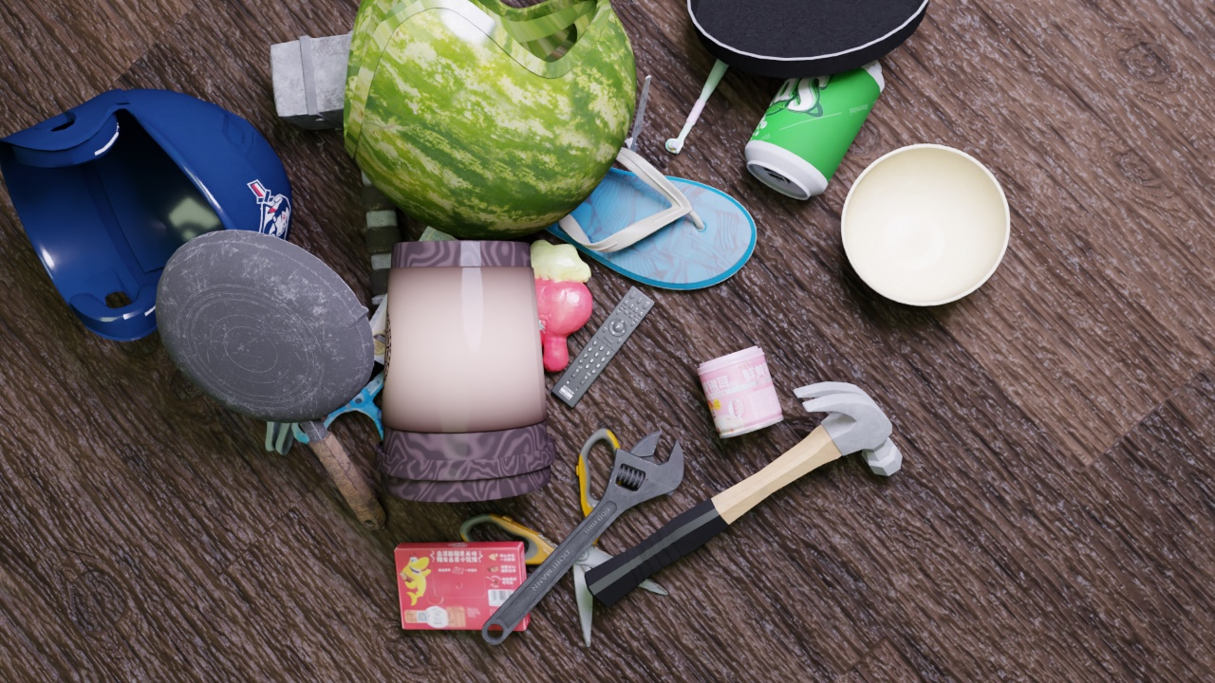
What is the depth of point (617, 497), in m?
0.859
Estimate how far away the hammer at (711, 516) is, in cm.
83.9
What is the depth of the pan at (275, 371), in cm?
82.4
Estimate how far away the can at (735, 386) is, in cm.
85.5
